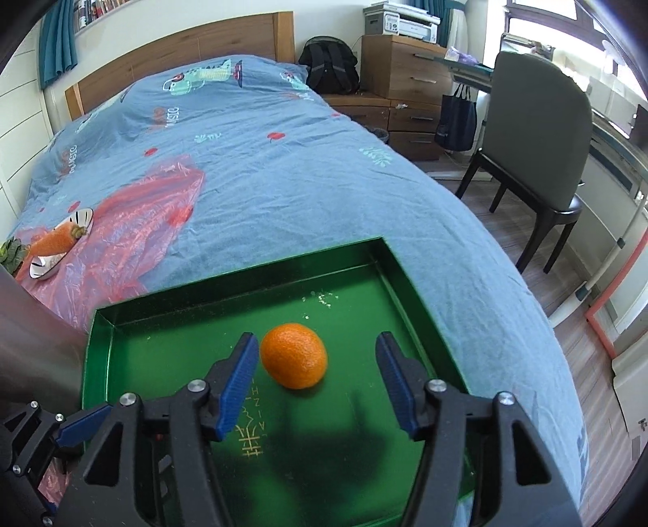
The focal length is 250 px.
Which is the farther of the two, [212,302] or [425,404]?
[212,302]

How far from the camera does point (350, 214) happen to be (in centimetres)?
28.5

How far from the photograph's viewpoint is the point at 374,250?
225 millimetres

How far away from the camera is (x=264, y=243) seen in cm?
25.9

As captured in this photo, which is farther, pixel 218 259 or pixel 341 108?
pixel 341 108

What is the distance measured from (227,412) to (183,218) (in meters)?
0.295

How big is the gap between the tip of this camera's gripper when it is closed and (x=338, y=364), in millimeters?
61

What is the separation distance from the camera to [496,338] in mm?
167

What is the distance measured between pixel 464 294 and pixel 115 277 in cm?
35.0

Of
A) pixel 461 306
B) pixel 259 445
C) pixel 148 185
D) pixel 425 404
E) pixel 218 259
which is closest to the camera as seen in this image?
pixel 425 404

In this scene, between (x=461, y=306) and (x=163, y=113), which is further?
(x=163, y=113)

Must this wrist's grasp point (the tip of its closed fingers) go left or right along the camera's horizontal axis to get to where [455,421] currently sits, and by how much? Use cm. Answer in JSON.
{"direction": "right", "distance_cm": 4.0}

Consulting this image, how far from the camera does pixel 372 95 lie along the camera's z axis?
118.3cm

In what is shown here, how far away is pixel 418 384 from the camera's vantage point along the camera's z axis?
7.6 centimetres

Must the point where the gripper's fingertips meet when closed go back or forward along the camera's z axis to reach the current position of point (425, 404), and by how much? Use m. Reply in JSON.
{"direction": "back", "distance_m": 0.060}

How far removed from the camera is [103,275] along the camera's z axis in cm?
19.9

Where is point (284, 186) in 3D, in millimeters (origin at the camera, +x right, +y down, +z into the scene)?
(-45, -120, 334)

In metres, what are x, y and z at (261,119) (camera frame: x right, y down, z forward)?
(-0.156, -0.425, 0.591)

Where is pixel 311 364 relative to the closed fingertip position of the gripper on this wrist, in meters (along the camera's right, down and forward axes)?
(-0.004, 0.020, 0.017)

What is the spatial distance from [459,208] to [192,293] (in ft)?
1.169

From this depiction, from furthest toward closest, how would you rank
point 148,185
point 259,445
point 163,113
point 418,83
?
point 418,83 > point 163,113 > point 148,185 > point 259,445

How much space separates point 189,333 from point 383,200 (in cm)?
27.0

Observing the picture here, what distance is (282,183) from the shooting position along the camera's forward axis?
0.340 metres

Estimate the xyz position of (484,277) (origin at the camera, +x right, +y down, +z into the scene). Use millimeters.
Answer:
(169, 5, 210)

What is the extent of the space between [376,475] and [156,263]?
0.291 m

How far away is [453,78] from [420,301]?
1330 millimetres

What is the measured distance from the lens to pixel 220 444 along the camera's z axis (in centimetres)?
13.8
